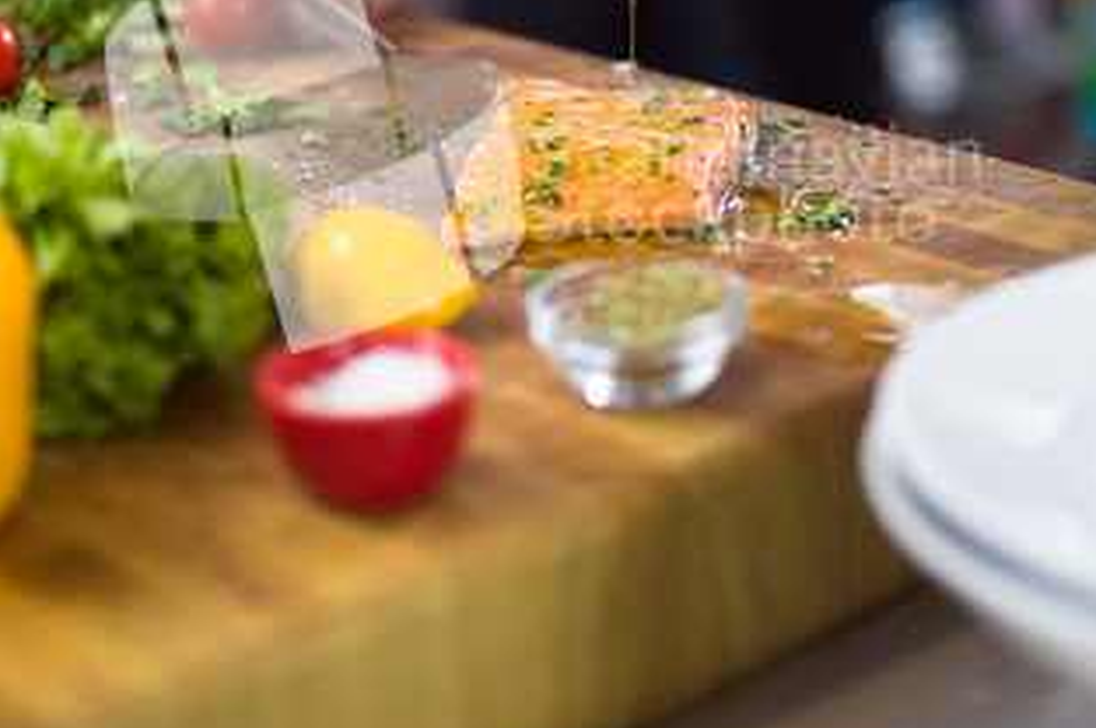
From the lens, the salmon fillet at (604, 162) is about 94 centimeters away.
